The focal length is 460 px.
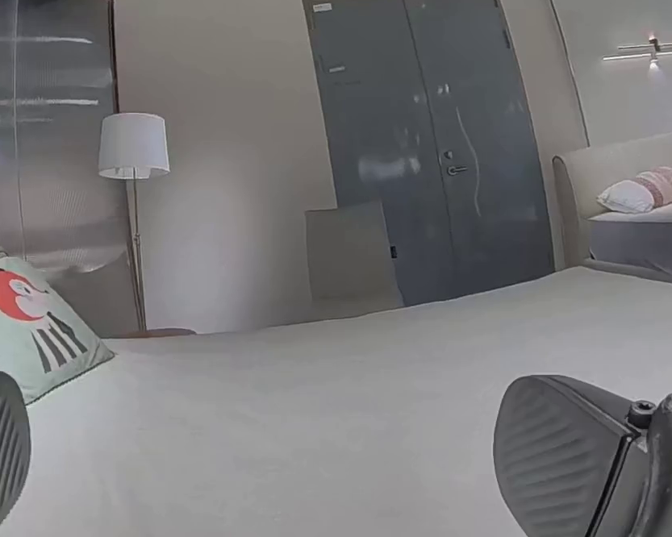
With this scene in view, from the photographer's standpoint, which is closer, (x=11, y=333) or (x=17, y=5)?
(x=11, y=333)

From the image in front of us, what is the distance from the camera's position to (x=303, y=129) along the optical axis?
9.272ft

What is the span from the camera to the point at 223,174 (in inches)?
110.32

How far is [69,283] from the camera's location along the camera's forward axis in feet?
6.470

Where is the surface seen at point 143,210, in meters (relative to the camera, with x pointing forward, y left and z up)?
(2.768, 1.241, 0.343)

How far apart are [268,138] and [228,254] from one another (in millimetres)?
786

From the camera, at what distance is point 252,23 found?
2725mm

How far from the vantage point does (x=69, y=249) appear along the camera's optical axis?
2010mm

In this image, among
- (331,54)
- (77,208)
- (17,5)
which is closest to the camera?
(17,5)

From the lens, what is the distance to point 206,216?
9.221 ft

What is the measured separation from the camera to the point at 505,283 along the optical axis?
120.20 inches

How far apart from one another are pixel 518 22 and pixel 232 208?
2438 mm

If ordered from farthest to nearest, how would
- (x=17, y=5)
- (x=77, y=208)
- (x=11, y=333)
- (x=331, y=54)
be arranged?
(x=331, y=54), (x=77, y=208), (x=17, y=5), (x=11, y=333)

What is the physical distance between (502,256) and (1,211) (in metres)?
2.895

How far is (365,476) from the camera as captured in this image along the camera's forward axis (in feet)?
1.732

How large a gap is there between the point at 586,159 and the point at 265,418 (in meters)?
2.909

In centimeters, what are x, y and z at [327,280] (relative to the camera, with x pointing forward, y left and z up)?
(205.6, 3.5, -5.7)

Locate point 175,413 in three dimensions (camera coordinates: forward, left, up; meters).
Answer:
(0.765, 0.272, -0.267)

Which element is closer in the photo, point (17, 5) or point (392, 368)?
point (392, 368)

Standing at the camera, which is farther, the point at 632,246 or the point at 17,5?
the point at 632,246

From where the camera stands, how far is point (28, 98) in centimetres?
166.8

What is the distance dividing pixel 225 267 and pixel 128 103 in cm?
129.5

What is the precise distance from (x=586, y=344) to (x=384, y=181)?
88.15 inches
